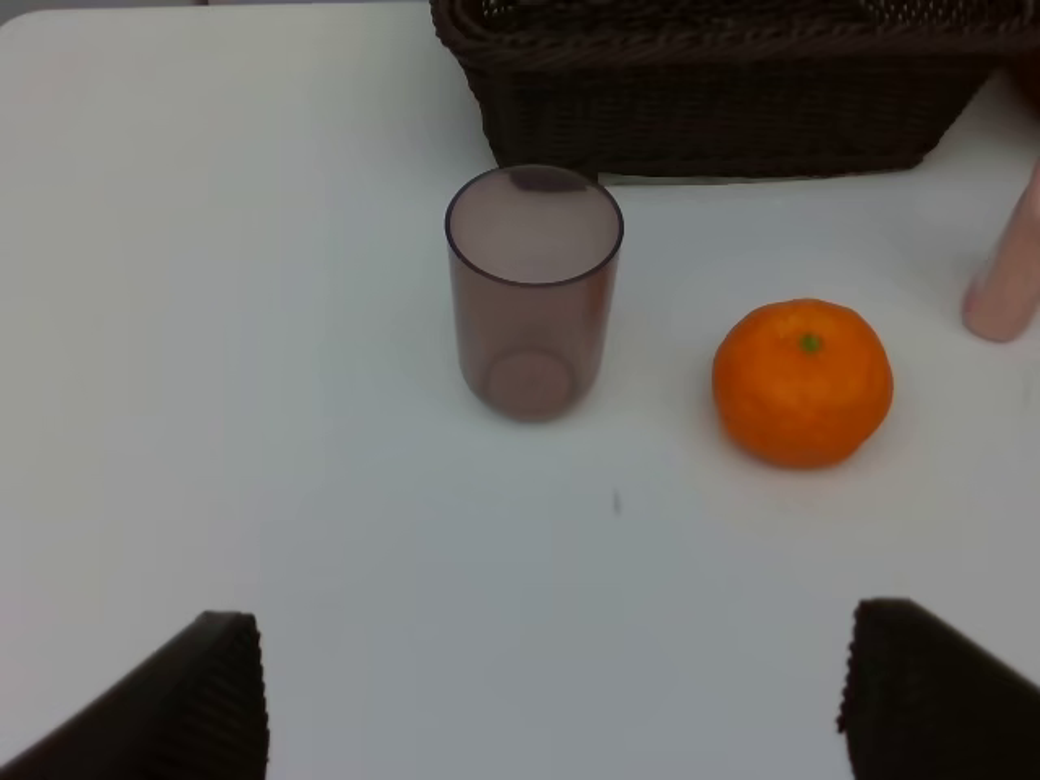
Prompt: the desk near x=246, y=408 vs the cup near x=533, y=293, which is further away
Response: the desk

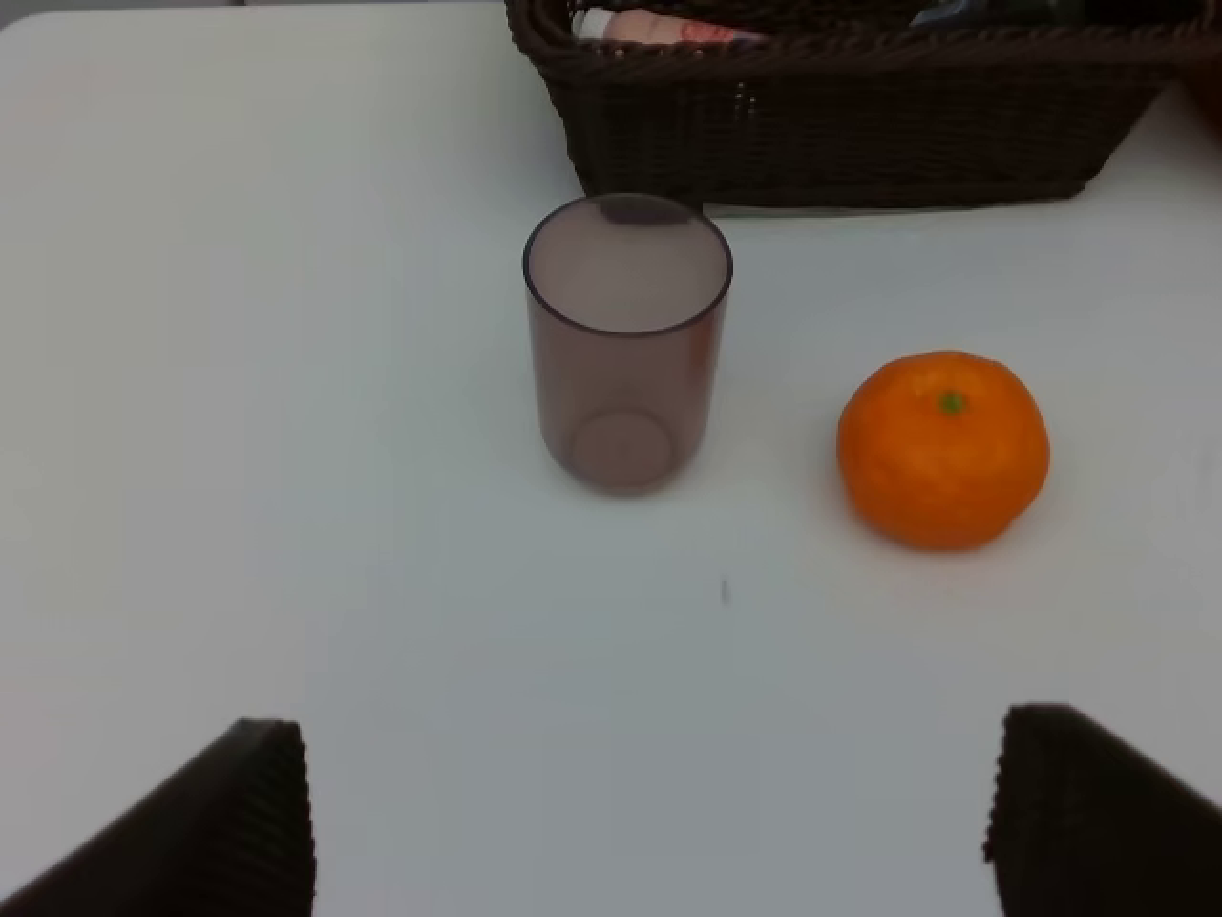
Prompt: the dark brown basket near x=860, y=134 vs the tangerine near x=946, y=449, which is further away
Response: the dark brown basket

